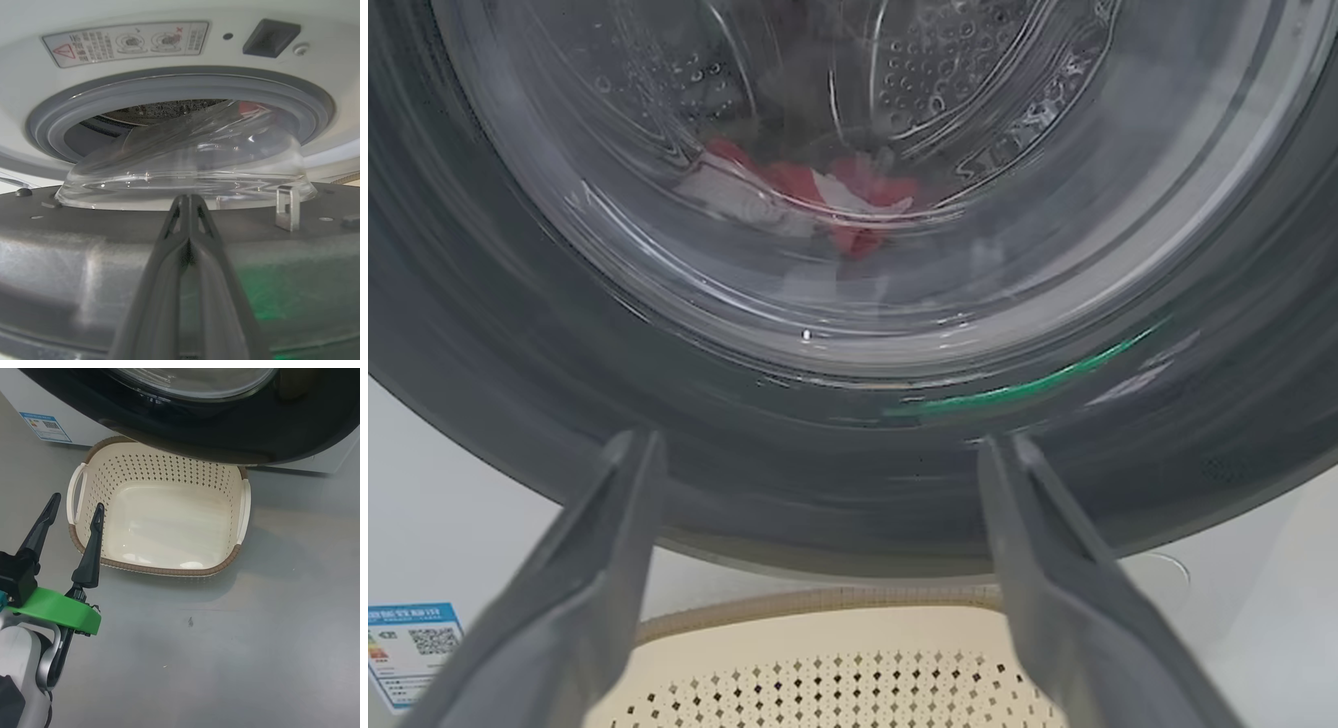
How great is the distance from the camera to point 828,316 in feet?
1.141

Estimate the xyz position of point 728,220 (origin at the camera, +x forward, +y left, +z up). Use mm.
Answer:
(367, 58, 67)

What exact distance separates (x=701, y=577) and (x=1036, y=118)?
11.06 inches

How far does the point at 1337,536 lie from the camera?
0.662m

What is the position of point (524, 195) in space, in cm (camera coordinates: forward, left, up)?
(29.7, 12.6, 6.4)

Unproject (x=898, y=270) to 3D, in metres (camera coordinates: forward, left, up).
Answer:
(0.355, -0.021, 0.041)

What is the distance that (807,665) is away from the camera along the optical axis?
1.424 ft

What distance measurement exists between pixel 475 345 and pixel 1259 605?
575 millimetres

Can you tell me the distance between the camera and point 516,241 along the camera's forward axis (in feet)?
0.959

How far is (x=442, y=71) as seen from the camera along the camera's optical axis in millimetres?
264

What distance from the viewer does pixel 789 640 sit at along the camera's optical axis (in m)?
0.425

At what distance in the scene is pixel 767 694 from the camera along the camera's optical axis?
0.440m

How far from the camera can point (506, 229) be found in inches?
11.41

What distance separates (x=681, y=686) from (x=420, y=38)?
0.332 meters

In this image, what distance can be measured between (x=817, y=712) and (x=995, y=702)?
0.101 metres

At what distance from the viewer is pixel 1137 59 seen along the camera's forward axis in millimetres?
317

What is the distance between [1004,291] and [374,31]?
255 millimetres
